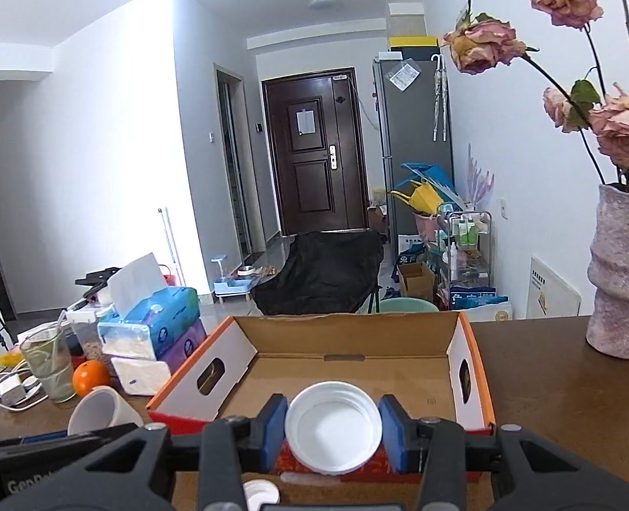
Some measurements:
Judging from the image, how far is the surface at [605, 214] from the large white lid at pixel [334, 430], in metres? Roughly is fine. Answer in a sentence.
distance from the surface at [605, 214] to the large white lid at pixel [334, 430] is roughly 0.5 m

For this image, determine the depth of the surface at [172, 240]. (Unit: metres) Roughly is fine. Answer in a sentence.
From where the picture was taken, the surface at [172, 240] is about 2.8 m away.

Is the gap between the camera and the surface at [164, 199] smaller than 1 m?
No

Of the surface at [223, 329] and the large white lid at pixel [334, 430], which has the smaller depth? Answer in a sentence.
Out of the surface at [223, 329] and the large white lid at pixel [334, 430], closest to the camera is the large white lid at pixel [334, 430].

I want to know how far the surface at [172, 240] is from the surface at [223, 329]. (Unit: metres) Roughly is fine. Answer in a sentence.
Going straight from the surface at [172, 240] to the surface at [223, 329] covers 2.5 m.

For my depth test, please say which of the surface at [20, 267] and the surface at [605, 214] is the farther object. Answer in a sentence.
Of the surface at [20, 267] and the surface at [605, 214], the camera is farther from the surface at [20, 267].

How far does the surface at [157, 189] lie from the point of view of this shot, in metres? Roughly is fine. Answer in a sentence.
From the viewpoint of this photo, the surface at [157, 189] is 2.7 m away.

